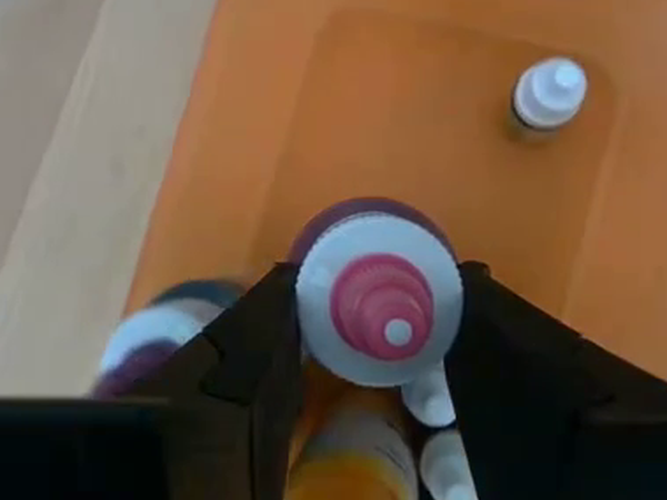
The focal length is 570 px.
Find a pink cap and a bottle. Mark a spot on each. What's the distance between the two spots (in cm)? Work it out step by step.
Pink cap: at (382, 293), depth ≈ 8.7 cm
Bottle: at (446, 469), depth ≈ 17.1 cm
Difference in the image plane ≈ 7.4 cm
Depth difference = 17.1 - 8.7 = 8.4 cm
Straight-line distance = √(difference in the image plane² + depth difference²) = √(7.4² + 8.4²) = 11.2 cm
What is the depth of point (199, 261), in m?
0.211
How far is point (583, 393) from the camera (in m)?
0.060
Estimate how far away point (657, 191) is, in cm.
18.7
